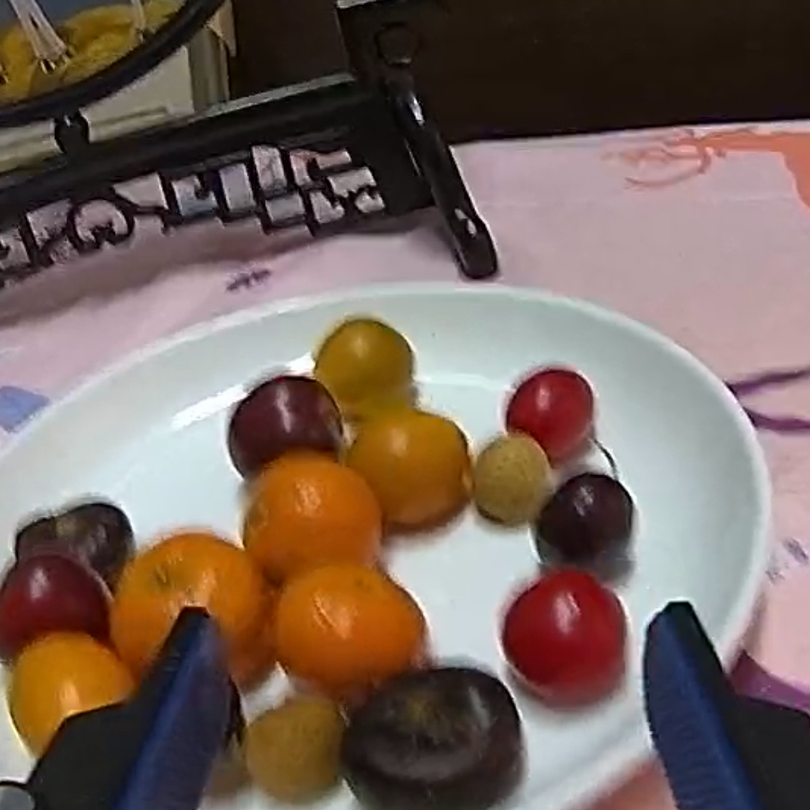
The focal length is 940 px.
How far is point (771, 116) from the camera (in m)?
1.057
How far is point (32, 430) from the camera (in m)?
0.320
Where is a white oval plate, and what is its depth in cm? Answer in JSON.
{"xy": [138, 436], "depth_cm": 33.9}
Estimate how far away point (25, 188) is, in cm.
45.2
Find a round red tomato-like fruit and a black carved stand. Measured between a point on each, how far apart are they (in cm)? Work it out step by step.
Round red tomato-like fruit: pixel (560, 634), depth ≈ 21.0 cm
Black carved stand: pixel (349, 149), depth ≈ 49.0 cm
Offset in the image plane ≈ 20.1 cm
Depth offset = 49.0 − 21.0 = 28.0 cm
Total distance = √(offset in the image plane² + depth offset²) = √(20.1² + 28.0²) = 34.5 cm
